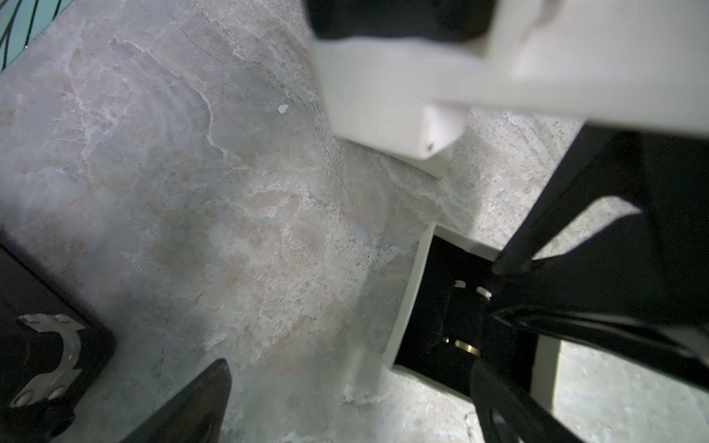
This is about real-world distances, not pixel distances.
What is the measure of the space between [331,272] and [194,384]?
0.300 feet

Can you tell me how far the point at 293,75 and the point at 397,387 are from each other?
0.226 m

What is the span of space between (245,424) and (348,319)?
77mm

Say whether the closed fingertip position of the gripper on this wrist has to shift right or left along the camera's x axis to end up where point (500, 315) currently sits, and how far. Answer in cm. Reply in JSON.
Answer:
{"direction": "right", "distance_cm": 6.6}

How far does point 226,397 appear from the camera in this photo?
3.64 inches

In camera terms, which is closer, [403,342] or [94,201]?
[403,342]

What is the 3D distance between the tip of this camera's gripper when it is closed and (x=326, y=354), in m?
0.056

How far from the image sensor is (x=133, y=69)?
0.216 metres

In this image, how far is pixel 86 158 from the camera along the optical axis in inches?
7.54

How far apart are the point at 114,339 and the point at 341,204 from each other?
154mm

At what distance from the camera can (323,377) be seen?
0.467ft

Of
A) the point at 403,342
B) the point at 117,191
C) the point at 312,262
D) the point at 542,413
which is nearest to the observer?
the point at 542,413

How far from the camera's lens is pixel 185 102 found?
203mm

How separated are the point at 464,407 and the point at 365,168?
14.8 centimetres

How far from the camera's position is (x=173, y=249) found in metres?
0.168

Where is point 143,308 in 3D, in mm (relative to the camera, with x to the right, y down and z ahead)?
(-131, 49, 157)

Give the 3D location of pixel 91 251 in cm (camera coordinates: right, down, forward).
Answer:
(-17.7, 1.7, 17.0)

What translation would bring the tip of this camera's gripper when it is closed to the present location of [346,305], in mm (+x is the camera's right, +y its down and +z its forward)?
(-2, -4, 58)

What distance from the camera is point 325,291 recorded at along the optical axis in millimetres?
156

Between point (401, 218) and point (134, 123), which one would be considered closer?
point (401, 218)

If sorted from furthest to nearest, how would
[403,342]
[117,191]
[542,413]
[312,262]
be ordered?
[117,191] > [312,262] > [403,342] > [542,413]

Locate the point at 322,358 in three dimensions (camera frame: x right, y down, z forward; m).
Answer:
(-0.016, 0.073, 0.145)

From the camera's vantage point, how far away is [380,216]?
0.169 m

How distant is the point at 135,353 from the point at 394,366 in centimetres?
15.4

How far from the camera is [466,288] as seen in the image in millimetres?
133

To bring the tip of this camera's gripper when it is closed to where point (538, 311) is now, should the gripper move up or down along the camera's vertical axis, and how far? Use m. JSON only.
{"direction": "up", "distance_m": 0.024}

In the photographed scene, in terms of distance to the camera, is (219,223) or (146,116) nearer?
(219,223)
